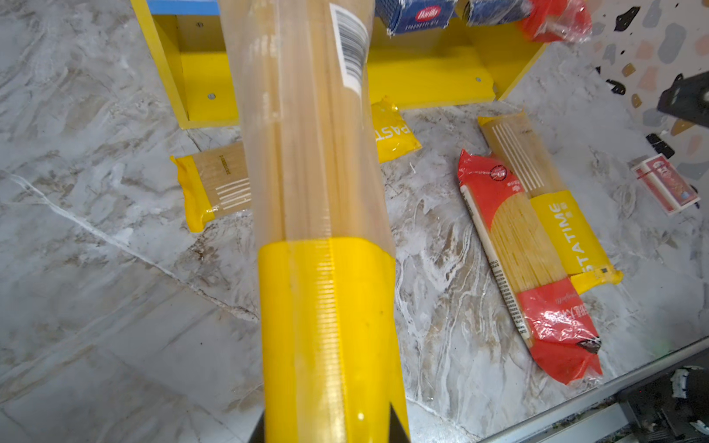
Could you check which is nearer to the camera, the yellow bag located at (312, 144) or the point at (160, 431)? Reply in plain English.
Answer: I'd say the yellow bag located at (312, 144).
Estimate the distance between the camera and the point at (2, 108). Round it. Reply in plain English.
Answer: I'd say 32 cm.
nearer the camera? the point at (168, 244) or the point at (353, 20)
Reply in plain English.
Answer: The closer one is the point at (353, 20).
